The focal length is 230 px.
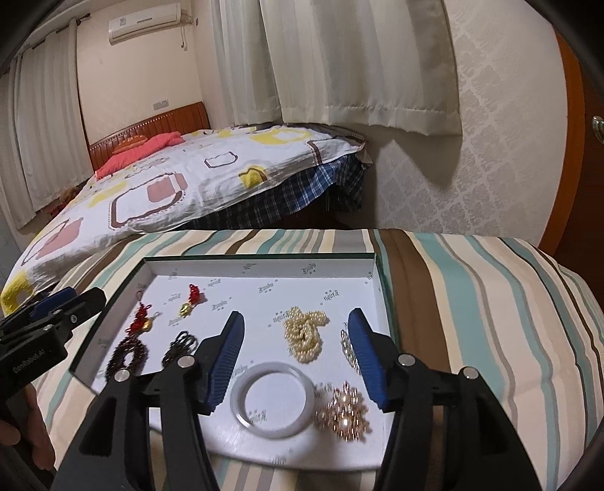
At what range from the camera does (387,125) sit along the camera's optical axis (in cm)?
65.0

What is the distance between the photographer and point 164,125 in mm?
1909

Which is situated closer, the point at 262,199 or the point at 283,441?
the point at 283,441

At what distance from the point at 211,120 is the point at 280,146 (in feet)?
6.520

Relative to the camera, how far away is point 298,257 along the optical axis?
0.873ft

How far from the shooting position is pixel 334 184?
2.313 feet

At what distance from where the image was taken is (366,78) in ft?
1.901

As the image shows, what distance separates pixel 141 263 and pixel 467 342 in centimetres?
43.4

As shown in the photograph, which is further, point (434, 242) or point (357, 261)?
point (434, 242)

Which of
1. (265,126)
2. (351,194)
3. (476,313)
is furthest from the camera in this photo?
(265,126)

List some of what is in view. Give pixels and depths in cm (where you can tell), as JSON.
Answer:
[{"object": "silver chain", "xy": [348, 351]}, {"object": "white bangle", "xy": [241, 393]}, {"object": "gold brooch", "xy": [345, 415], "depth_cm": 13.6}, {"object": "pearl necklace", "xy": [304, 332]}]

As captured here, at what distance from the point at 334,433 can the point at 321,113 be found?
932mm

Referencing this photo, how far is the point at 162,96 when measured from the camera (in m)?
1.769

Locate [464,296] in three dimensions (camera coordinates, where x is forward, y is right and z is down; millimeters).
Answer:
(213, 196, 43)

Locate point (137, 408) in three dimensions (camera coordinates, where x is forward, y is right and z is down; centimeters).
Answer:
(4.8, -4.9, 4.6)

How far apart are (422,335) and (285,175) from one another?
0.625 meters

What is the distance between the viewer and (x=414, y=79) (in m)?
0.417

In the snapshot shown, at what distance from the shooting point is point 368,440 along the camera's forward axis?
12.8cm
